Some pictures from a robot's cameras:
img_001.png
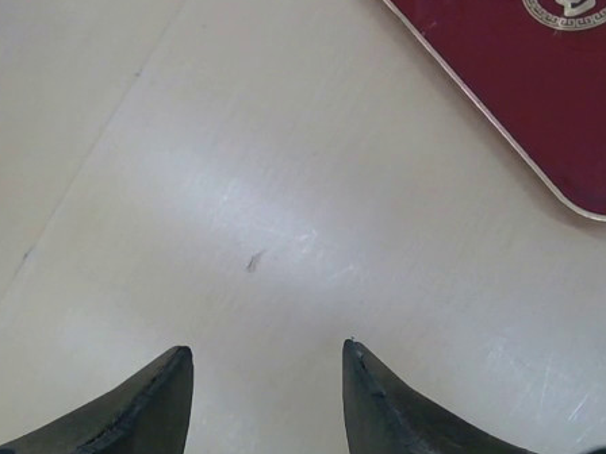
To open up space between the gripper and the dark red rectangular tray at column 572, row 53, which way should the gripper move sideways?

left

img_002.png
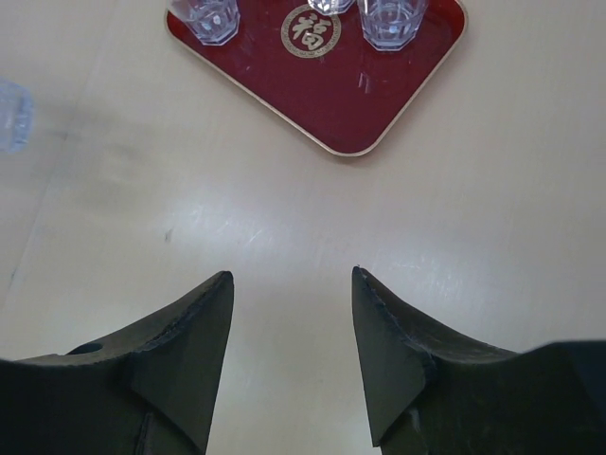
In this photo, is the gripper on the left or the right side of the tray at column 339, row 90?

left

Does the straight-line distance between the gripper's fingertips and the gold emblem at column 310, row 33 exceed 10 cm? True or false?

True

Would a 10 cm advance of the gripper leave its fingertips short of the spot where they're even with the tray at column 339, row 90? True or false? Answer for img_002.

True

